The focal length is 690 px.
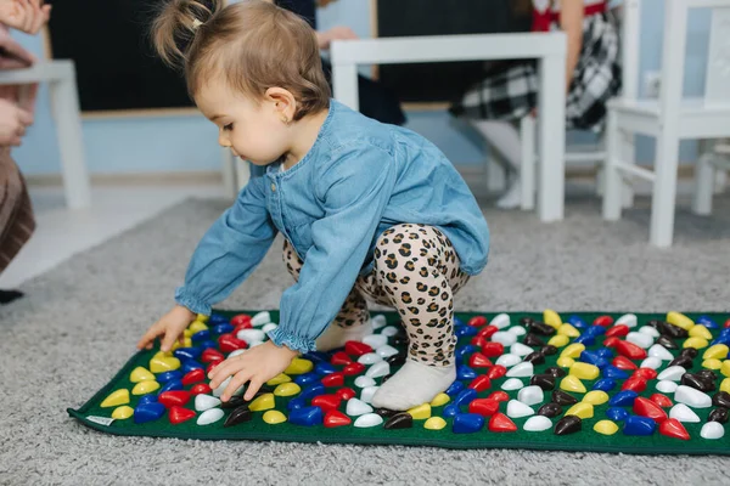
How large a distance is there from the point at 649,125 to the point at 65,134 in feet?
6.18

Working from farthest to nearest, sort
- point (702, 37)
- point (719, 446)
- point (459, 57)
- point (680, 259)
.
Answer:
point (702, 37)
point (459, 57)
point (680, 259)
point (719, 446)

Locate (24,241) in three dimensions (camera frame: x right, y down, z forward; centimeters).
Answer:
(-66, 0, 135)

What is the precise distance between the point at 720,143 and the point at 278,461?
1.81 metres

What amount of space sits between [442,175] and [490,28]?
1.70 metres

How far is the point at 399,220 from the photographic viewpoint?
88cm

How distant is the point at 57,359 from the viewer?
3.57 feet

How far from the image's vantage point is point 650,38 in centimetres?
235

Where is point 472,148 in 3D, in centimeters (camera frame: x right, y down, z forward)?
(41, -36, 260)

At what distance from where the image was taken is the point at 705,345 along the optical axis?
1.00 m

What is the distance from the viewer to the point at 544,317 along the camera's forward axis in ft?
3.74

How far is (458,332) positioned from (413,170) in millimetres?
328

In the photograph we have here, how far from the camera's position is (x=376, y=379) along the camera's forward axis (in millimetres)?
955

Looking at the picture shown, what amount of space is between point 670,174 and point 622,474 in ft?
3.45

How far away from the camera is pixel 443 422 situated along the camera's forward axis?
81cm

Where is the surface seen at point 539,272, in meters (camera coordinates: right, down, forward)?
(0.37, 0.06, 1.45)

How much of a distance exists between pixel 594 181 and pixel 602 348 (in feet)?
5.47

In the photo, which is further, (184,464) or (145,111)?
(145,111)

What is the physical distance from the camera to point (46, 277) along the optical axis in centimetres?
155

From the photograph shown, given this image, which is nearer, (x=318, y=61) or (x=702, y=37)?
(x=318, y=61)

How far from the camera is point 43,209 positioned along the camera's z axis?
8.05 ft

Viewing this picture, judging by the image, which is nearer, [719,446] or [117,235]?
[719,446]

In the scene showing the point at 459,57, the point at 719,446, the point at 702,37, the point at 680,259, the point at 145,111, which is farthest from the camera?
the point at 145,111
